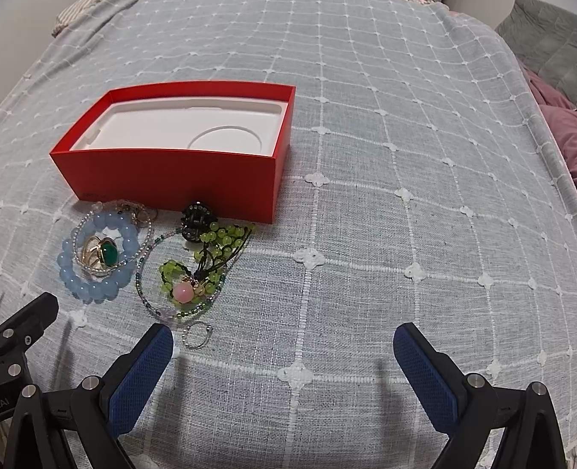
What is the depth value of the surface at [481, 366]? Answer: roughly 13.0cm
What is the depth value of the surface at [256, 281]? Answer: roughly 15.4cm
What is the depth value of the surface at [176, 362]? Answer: roughly 12.3cm
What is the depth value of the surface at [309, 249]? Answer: roughly 16.9cm
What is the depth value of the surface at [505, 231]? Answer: roughly 20.1cm
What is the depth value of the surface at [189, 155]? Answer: roughly 13.6cm
